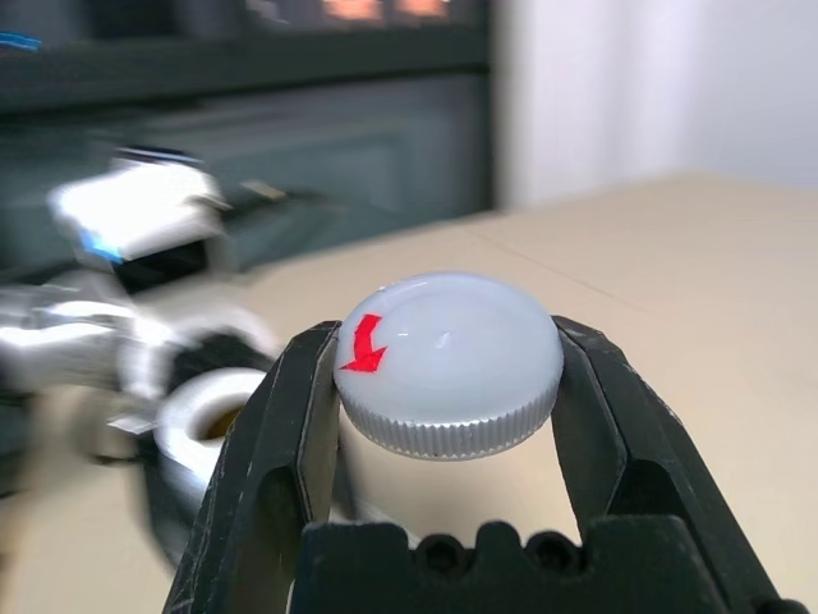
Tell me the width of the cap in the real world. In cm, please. 4.9 centimeters
